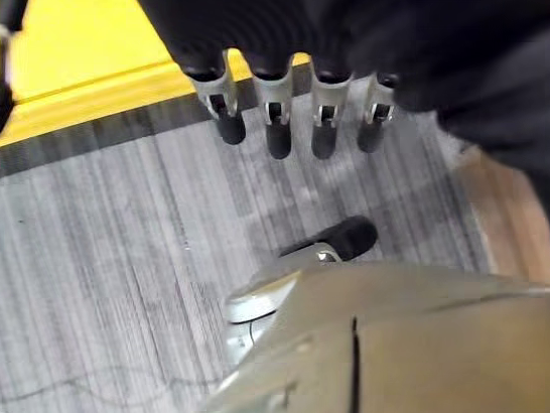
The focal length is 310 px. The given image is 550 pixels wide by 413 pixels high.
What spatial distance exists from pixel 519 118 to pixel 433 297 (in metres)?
0.045

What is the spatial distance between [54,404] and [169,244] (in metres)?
0.367

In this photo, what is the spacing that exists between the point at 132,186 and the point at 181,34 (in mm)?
607

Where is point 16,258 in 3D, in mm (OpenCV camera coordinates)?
(-493, 102, 634)

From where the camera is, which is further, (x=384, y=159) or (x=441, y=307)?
(x=384, y=159)

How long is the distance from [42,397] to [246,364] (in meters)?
0.707

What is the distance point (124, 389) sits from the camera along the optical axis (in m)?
0.583

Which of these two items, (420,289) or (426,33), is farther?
(420,289)

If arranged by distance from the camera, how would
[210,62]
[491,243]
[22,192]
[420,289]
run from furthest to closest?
[22,192] > [491,243] > [210,62] > [420,289]

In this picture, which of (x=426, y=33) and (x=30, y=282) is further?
(x=30, y=282)

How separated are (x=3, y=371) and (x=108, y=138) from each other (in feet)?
1.592

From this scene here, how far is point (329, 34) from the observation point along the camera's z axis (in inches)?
2.20

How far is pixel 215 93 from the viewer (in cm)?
14.9

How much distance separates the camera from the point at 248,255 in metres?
0.595

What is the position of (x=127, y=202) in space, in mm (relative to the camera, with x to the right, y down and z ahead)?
(-282, -4, 634)

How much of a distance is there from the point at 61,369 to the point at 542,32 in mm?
778

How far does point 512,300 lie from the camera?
5.9 cm

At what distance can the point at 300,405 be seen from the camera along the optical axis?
7.2cm

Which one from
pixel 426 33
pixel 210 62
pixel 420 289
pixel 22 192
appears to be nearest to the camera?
pixel 426 33

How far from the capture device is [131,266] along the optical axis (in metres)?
0.615

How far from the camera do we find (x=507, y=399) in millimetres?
55

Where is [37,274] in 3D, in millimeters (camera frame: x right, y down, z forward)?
(-450, 132, 626)

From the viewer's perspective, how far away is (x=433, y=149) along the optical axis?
584mm
